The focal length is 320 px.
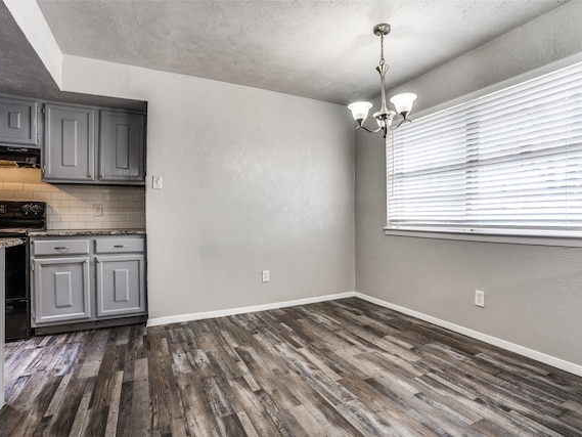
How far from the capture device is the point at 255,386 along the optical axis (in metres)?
1.95

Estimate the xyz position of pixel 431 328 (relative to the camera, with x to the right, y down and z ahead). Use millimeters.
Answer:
(1291, 1006, 2899)

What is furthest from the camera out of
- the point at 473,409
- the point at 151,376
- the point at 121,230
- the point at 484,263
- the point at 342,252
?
the point at 342,252

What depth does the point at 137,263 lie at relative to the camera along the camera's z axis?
3.06 meters

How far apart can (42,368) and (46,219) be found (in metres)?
1.64

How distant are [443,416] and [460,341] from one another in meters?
1.13

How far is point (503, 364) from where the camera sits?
7.10 feet

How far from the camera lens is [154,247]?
10.2ft

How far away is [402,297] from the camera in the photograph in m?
3.37

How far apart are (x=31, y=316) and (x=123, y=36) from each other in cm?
246

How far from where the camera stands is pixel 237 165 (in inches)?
135

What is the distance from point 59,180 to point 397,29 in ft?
10.6

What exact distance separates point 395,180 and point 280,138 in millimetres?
1376

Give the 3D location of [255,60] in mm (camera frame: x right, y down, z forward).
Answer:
(-324, -1435, 2894)

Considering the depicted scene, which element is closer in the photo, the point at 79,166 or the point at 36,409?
the point at 36,409

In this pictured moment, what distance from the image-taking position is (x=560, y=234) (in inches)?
82.9

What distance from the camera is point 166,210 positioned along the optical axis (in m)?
3.14

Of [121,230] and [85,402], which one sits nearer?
[85,402]

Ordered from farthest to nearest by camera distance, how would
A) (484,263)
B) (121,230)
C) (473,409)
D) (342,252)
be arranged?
(342,252), (121,230), (484,263), (473,409)

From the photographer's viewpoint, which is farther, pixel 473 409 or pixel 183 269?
pixel 183 269

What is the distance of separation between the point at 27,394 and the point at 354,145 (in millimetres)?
3788

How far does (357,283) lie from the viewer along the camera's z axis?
4.07 m

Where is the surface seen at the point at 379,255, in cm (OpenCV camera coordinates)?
(104, 43, 369)
